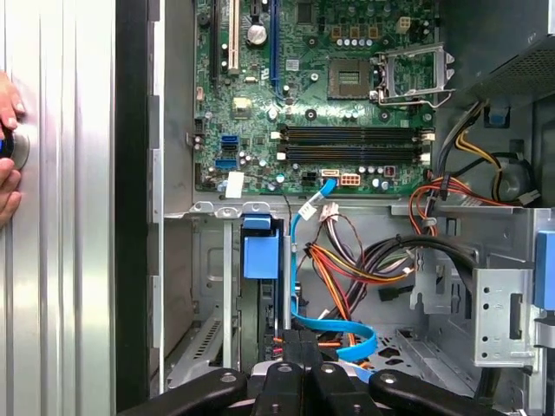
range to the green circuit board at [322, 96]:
35.0 cm
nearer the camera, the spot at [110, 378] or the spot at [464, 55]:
The spot at [464, 55]
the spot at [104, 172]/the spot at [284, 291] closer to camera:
The spot at [284, 291]
